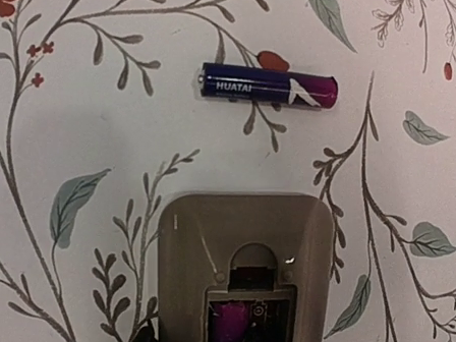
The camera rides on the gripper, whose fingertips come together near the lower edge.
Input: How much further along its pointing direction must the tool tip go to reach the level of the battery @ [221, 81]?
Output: It's 1.4 inches.
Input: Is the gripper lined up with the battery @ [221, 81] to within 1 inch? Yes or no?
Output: No
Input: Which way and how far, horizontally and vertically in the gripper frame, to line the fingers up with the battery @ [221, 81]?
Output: The gripper should go 0.2 inches right and 2.6 inches up.
